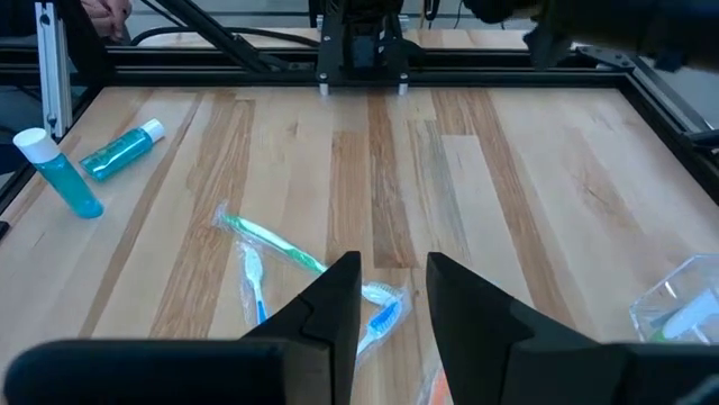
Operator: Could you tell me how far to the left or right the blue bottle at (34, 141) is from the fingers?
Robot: Left by 27 cm
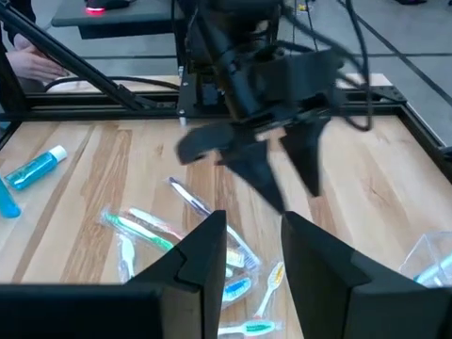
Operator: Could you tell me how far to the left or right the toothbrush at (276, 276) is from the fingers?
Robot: Right by 5 cm
